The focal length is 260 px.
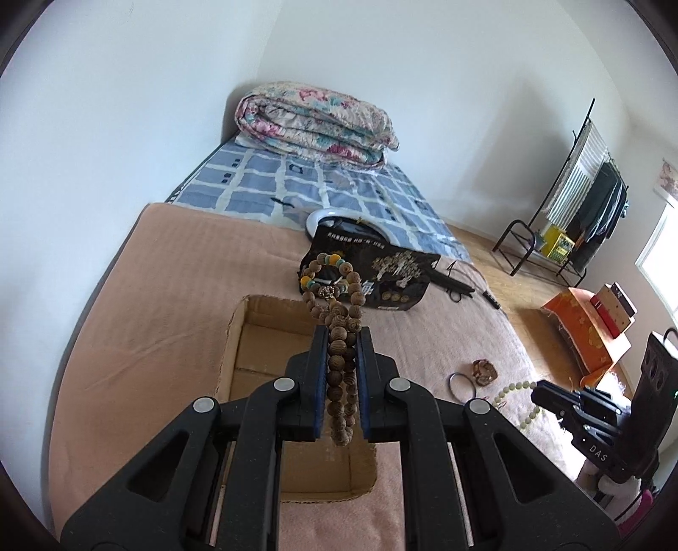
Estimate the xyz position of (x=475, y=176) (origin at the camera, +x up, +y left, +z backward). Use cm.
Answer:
(71.0, -106.3, -176.9)

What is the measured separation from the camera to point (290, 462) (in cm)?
24.2

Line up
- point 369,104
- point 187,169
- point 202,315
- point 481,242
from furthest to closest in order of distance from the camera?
point 481,242, point 369,104, point 187,169, point 202,315

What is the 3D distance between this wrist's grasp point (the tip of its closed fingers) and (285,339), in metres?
0.27

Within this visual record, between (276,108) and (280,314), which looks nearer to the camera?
(280,314)

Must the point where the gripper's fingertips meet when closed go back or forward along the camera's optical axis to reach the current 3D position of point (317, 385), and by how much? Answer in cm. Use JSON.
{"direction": "back", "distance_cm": 5.1}

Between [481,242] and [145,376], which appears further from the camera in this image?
[481,242]

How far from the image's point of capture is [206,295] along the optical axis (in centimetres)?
38.6

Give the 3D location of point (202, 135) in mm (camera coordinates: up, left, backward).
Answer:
(444, 464, -713)

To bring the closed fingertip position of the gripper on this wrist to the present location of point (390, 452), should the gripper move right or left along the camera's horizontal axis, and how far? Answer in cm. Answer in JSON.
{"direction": "right", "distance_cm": 6.9}

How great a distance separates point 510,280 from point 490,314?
1.38 meters

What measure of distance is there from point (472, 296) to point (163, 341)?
28.64 inches

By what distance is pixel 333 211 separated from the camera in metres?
0.74

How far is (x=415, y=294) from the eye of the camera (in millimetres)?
489

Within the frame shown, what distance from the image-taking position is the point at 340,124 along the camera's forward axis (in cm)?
101.4

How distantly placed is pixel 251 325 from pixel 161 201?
17.83 inches

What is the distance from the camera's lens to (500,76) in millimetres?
1214

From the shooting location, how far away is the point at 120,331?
10.68 inches

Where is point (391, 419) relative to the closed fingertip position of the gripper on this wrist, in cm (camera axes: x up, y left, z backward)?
(-1.0, -1.5, 6.4)

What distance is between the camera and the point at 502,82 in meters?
1.25

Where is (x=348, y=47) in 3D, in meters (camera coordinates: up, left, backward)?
(1.271, -0.052, -1.116)

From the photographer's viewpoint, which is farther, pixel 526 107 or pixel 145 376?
pixel 526 107

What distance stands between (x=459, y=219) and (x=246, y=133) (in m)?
1.78

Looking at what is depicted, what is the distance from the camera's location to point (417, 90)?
1.32m

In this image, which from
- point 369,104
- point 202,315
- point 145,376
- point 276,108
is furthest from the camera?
point 369,104

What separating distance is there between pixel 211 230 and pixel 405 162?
151.8cm

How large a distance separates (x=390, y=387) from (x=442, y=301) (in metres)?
0.58
